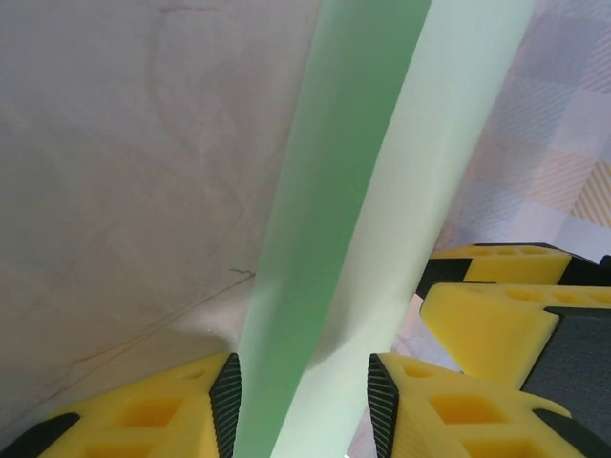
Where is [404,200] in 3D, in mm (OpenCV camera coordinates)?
(27, -8, 96)

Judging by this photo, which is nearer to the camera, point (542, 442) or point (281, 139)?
point (542, 442)

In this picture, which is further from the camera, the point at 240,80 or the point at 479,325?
the point at 479,325

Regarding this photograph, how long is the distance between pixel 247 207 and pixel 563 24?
0.579 feet

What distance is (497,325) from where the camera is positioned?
114 mm

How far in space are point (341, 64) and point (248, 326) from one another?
62 mm

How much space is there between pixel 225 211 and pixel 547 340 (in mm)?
97

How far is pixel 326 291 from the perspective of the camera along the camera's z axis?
0.087 metres

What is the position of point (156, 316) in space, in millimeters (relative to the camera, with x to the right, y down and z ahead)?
(-27, 16, 71)

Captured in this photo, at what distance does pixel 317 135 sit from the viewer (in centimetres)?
7.3

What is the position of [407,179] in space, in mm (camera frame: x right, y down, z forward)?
(26, -12, 93)

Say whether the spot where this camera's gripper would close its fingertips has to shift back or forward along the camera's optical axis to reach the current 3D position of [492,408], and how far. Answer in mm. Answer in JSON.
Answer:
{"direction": "back", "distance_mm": 29}

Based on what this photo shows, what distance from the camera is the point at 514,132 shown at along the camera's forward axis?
7.07 inches

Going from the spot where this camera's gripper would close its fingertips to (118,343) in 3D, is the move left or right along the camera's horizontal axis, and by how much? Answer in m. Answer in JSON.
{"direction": "left", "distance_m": 0.034}

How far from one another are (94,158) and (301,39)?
4.1 centimetres

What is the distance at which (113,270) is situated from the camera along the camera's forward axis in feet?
0.198

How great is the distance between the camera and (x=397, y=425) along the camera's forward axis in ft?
0.229

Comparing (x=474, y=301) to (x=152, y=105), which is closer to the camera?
(x=152, y=105)

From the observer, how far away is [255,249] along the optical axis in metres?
0.083

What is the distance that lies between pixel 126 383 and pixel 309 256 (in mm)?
45

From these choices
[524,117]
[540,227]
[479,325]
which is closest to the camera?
[479,325]

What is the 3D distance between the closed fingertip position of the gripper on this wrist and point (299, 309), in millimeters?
17

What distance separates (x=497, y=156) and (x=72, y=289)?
0.182m

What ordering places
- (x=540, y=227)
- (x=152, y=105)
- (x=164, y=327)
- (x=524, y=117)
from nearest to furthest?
1. (x=152, y=105)
2. (x=164, y=327)
3. (x=524, y=117)
4. (x=540, y=227)

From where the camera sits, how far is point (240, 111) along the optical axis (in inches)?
2.54

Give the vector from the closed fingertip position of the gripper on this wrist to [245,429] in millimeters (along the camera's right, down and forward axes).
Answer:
(-15, 19, 7)

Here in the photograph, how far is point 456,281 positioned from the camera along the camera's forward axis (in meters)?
0.161
